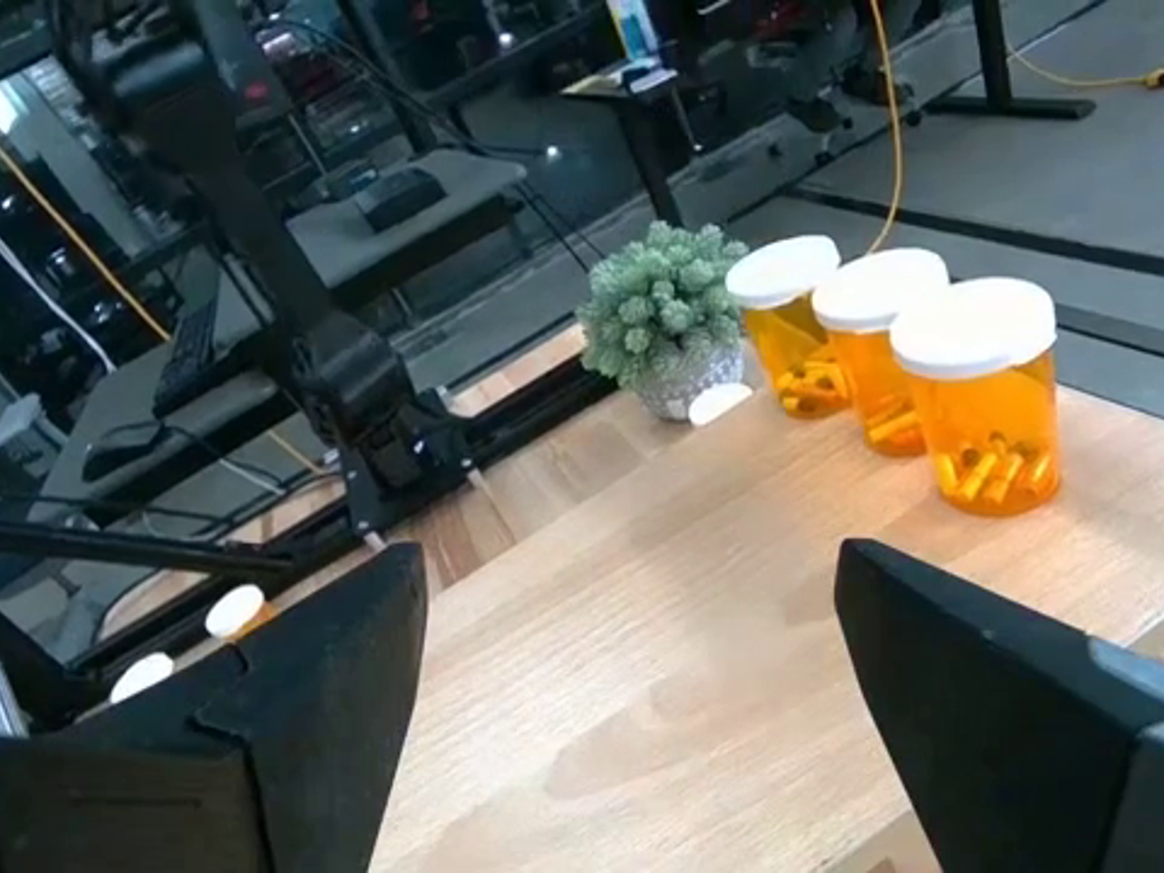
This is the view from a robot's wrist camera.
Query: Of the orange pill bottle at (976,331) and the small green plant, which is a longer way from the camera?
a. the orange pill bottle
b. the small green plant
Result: b
